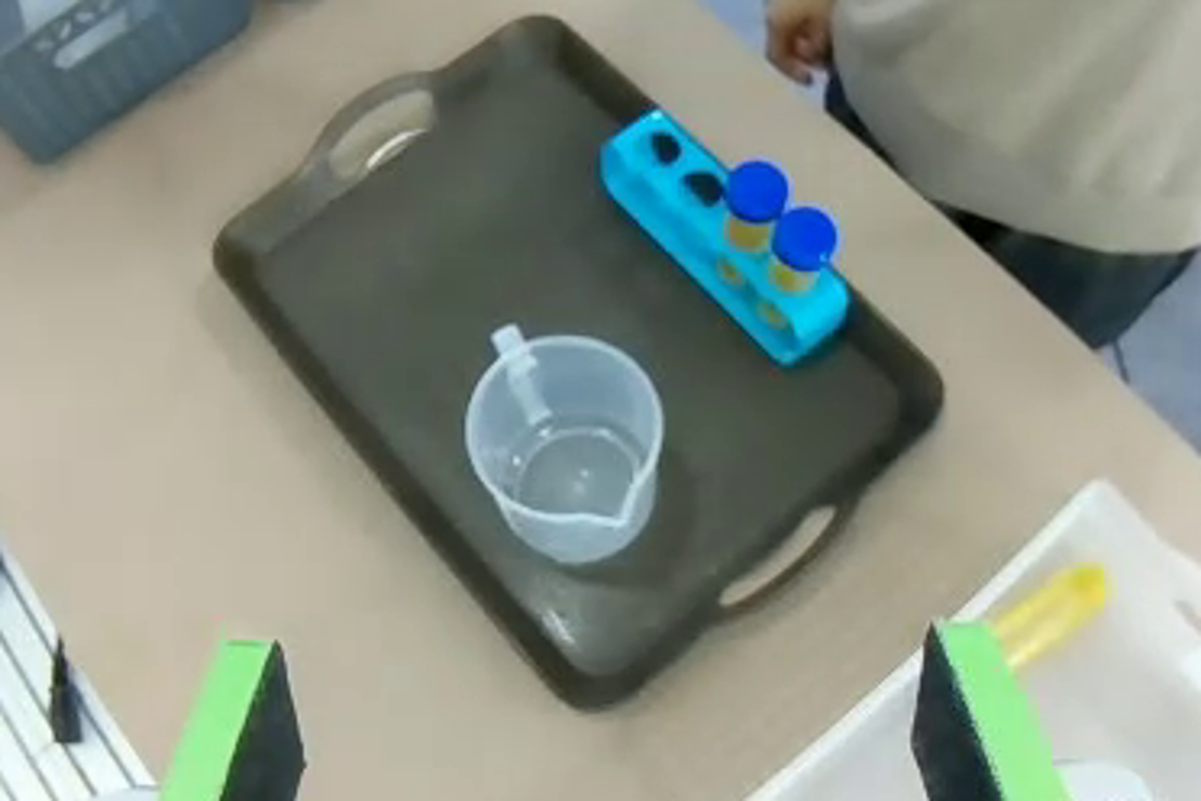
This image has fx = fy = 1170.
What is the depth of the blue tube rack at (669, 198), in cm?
70.0
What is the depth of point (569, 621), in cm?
63.8
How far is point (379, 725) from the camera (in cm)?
62.2
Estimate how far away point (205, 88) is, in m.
0.814
